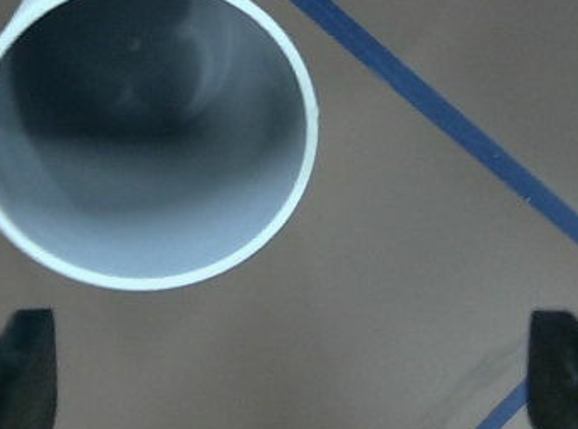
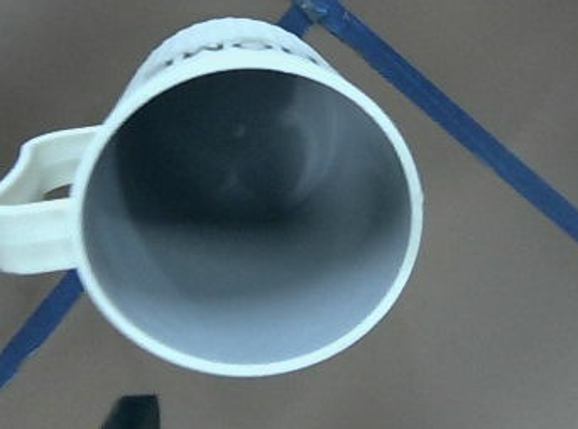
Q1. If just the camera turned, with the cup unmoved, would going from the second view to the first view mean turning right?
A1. yes

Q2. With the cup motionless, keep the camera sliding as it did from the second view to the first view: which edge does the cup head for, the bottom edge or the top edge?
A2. the top edge

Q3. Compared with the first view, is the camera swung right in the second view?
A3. no

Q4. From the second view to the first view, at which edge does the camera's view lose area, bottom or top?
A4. top

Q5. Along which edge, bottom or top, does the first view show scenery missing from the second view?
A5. bottom

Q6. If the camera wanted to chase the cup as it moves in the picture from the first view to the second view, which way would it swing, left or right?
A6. right

